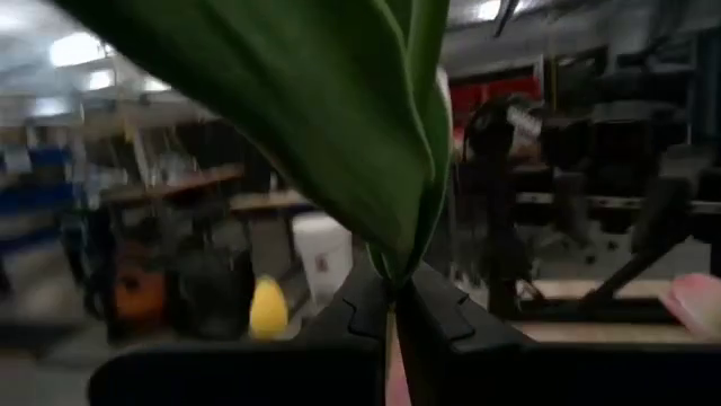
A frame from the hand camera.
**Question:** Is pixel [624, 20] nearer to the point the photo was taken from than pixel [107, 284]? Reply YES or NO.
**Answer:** NO

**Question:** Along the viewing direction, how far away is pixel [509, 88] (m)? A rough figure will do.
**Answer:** ~3.7 m

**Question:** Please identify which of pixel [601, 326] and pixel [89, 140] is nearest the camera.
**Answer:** pixel [601, 326]

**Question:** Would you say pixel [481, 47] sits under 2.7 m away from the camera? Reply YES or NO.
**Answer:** NO

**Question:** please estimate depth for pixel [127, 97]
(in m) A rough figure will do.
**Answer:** ~4.2 m

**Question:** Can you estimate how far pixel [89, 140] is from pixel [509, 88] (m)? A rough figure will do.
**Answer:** ~4.5 m

